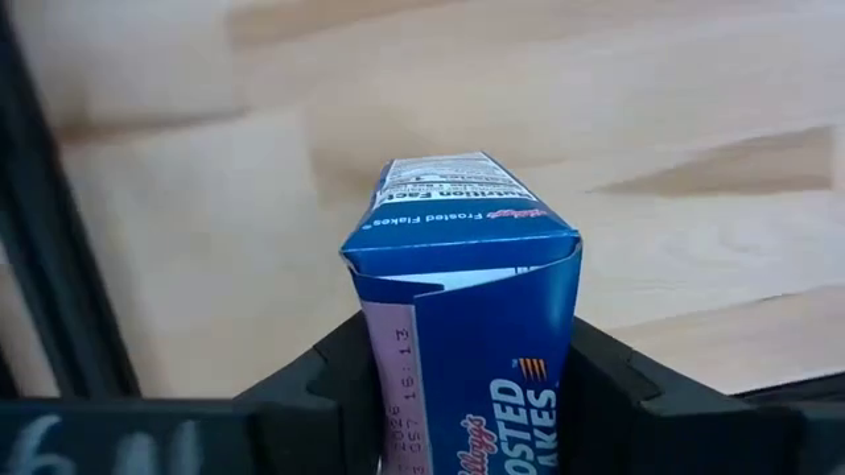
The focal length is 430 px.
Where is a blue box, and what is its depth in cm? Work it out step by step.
Location: (462, 251)
Opposite edges: (365, 313), (572, 313)
Apparent size = 572 - 365 = 207 px
Actual size ≈ 3.5 cm
Depth = focal length · actual size / apparent size = 430 · 3.5 / 207 = 7.3 cm
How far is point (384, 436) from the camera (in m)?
0.082
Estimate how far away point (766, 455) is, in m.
0.038
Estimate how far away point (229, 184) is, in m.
0.197
